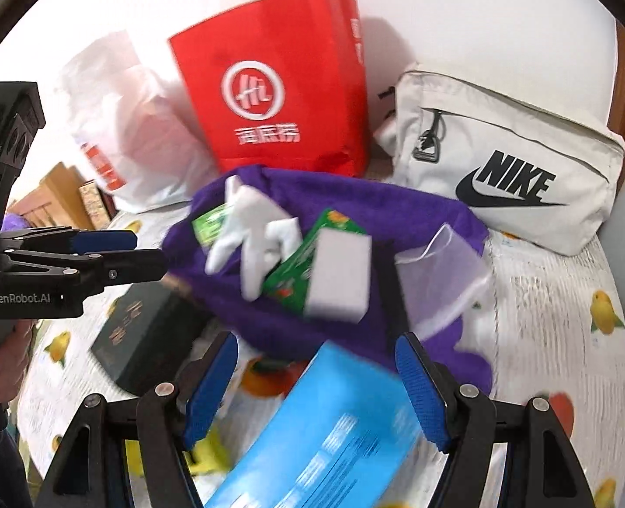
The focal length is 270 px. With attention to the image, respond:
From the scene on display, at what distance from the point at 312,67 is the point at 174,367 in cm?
34.2

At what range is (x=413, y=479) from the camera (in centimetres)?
14.0

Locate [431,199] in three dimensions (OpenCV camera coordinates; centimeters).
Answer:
(13.5, -6.4, 28.3)

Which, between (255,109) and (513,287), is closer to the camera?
(513,287)

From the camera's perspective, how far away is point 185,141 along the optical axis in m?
0.373

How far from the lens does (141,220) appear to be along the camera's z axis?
1.391ft

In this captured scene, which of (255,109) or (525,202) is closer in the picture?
(525,202)

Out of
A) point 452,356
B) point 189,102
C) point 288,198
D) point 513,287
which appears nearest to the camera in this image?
point 452,356

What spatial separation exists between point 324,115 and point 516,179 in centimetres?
23.1

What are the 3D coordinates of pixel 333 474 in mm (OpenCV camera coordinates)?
(11, 125, 115)

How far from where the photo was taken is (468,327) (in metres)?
0.214

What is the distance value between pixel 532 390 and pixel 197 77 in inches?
20.48

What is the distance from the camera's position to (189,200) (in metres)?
0.414

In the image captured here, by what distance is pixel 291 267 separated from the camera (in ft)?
0.884

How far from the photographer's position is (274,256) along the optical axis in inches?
11.37

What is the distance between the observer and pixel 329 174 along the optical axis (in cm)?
33.6

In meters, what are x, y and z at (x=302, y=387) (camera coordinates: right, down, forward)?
(-0.007, 0.086, 0.159)

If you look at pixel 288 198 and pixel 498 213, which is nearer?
pixel 498 213

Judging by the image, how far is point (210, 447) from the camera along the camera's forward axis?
162 millimetres

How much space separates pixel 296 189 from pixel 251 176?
2.84 inches

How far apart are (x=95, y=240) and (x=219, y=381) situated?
0.158 m

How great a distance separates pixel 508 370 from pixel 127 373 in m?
0.338

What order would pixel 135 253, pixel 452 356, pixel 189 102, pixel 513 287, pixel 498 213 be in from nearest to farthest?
1. pixel 135 253
2. pixel 452 356
3. pixel 513 287
4. pixel 498 213
5. pixel 189 102
